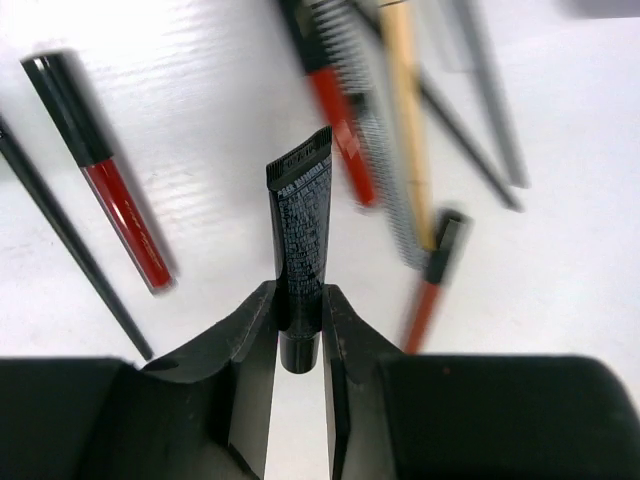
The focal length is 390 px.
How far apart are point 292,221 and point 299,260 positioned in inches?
0.57

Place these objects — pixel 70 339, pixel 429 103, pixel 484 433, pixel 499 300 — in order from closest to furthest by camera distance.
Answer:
pixel 484 433, pixel 429 103, pixel 70 339, pixel 499 300

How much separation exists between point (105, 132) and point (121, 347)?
4.58 inches

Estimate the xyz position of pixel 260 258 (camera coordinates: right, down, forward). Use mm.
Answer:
(-28, 6, 197)

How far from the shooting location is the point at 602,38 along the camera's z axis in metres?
0.17

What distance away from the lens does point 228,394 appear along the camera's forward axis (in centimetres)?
6.8

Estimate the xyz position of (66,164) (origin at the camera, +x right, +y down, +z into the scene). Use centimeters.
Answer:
(-10.3, -3.4, 15.9)

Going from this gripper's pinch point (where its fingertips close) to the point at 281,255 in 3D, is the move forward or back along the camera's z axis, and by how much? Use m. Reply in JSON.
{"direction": "back", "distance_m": 0.034}

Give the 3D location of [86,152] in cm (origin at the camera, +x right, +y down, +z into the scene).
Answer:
(-8.8, -3.6, 14.8)

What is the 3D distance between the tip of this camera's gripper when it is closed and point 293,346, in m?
0.02

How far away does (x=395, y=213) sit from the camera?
0.19 m

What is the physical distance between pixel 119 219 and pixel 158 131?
0.04m

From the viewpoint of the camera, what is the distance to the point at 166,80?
15.1 centimetres

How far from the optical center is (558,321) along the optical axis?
0.26m

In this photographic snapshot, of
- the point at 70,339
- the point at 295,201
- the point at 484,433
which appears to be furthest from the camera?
the point at 70,339

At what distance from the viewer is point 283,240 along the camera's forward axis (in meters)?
0.11

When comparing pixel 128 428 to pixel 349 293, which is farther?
pixel 349 293

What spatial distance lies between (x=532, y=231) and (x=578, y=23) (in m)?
0.10

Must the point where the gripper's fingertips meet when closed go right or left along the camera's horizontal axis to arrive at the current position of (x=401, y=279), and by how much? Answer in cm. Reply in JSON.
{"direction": "right", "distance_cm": 5.3}

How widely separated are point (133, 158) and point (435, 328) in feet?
0.63

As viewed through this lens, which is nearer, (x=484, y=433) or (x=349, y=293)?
(x=484, y=433)

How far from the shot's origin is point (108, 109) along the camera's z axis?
0.15 m

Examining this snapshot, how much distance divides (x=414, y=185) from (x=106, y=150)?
0.438 ft

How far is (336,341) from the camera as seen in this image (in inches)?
3.49

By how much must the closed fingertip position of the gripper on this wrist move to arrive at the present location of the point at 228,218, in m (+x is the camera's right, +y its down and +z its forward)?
(-0.036, -0.030, 0.034)

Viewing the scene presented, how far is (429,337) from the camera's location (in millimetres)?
246

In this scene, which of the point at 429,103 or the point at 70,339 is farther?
the point at 70,339
